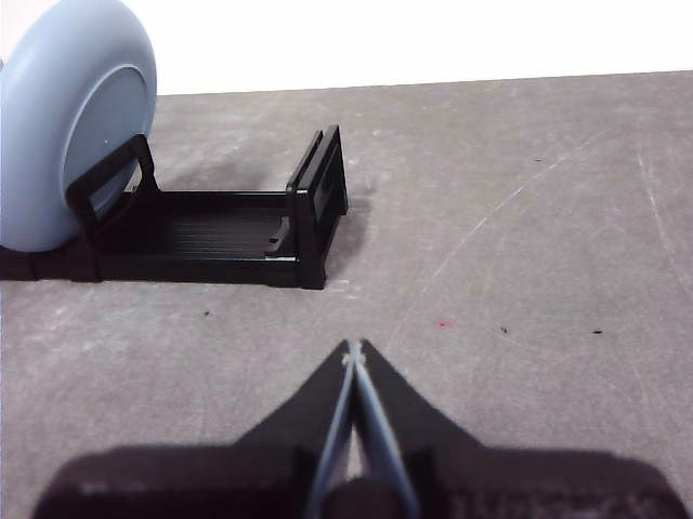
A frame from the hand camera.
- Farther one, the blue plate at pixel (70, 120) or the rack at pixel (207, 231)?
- the rack
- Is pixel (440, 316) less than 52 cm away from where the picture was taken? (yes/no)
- yes
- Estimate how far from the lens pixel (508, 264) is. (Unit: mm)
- about 353 mm
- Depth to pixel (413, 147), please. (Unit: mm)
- about 546 mm
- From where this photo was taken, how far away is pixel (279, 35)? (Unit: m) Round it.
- about 0.74 m
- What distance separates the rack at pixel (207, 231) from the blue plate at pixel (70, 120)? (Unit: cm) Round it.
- about 14 cm
